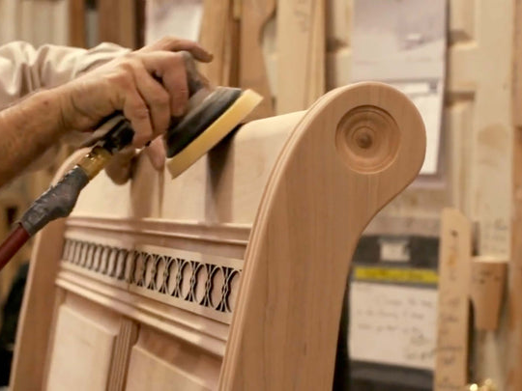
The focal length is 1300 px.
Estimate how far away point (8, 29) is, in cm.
380.7
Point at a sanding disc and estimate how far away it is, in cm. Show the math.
Location: (214, 132)
Opposite edges: (169, 172), (257, 94)
Span in the image = √((257 − 169)² + (172 − 94)²) = 118 px
Real span ≈ 13.8 cm
Distance from the camera = focal length × real span ÷ span in the image = 1300 × 13.8 ÷ 118 = 152.0 cm
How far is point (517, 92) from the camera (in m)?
2.849
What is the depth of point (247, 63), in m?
3.467
